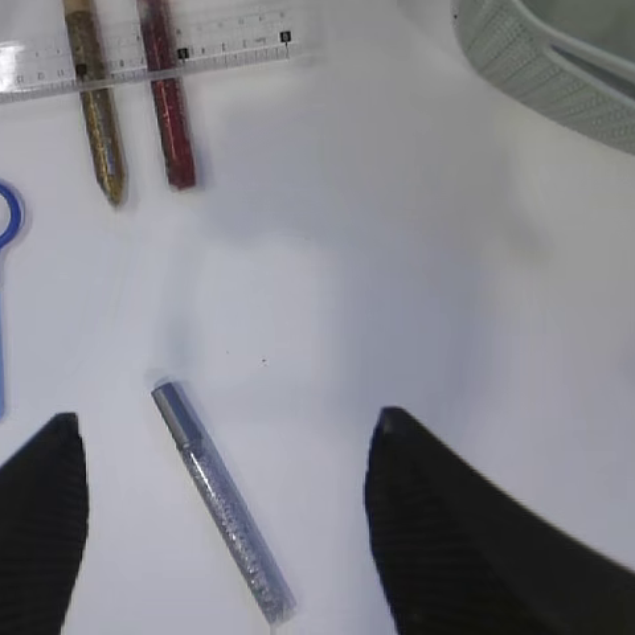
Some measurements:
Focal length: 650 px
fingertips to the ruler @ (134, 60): 9.9 inches
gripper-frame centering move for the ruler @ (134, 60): left 1.5 inches / up 1.8 inches
